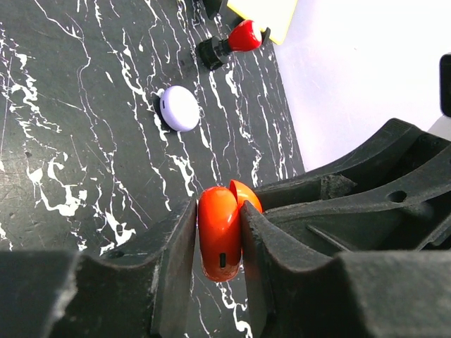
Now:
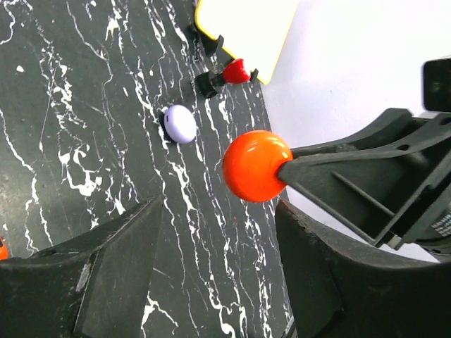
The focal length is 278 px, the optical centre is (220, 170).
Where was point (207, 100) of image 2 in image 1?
[211, 72]
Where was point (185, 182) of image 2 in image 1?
[190, 175]
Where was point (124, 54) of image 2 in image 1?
[104, 28]
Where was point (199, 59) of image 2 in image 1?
[200, 22]
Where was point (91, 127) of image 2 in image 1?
[68, 130]
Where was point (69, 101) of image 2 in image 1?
[34, 100]
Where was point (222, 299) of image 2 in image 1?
[235, 297]
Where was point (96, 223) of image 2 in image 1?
[85, 246]
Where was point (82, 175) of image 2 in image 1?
[61, 192]
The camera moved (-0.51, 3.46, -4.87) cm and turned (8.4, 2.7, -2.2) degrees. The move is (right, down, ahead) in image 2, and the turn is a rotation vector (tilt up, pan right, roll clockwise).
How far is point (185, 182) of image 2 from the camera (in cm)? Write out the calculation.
Same point in image 1: (190, 175)
Lens distortion: small
With the camera's turn undone = (190, 175) rotated by (-8.4, -2.7, 2.2) degrees = (175, 215)
Parallax in y = 215 - 182 = 33 px
Pixels from centre = 215 - 170 = 45 px
Depth = (focal length * move down - pixels from centre * move ahead) / parallax = (278 * 3.46 - 45 * (-4.87)) / 33 = (961.88 - (-219.15)) / 33 = 1181.03 / 33 = 35.8 cm
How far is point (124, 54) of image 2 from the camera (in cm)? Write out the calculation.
Same point in image 1: (104, 28)
Lens distortion: small
With the camera's turn undone = (104, 28) rotated by (-8.4, -2.7, 2.2) degrees = (101, 70)
Parallax in x = 101 - 124 = -23 px
Pixels from centre = 101 - 220 = -119 px
Depth = (focal length * move right - pixels from centre * move ahead) / parallax = (278 * (-0.51) - (-119) * (-4.87)) / (-23) = (-141.78 - 579.53) / (-23) = -721.31 / (-23) = 31.4 cm
